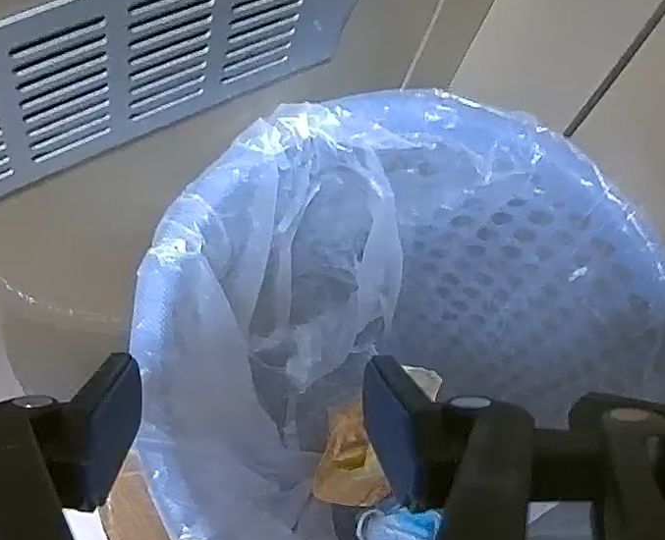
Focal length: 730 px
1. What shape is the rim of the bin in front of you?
Round
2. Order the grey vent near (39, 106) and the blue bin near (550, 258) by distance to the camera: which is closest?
grey vent
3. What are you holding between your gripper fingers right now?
Nothing
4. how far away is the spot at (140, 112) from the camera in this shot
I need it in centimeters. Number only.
24.3
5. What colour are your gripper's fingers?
Black
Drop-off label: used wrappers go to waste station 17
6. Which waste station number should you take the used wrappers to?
Station 17
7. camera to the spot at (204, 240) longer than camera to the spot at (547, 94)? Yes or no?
No
